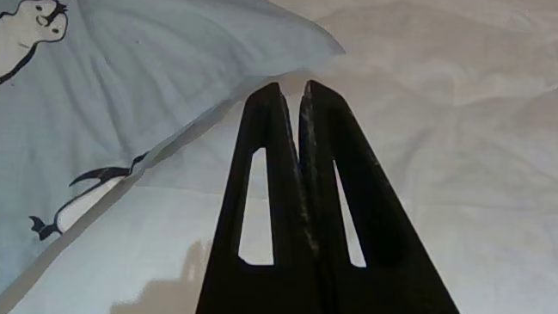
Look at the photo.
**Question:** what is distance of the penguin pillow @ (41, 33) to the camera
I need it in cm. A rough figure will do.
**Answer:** 40 cm.

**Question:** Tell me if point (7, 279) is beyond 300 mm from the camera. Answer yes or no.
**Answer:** Yes.

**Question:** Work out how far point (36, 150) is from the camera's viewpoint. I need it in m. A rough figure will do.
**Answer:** 0.38 m.

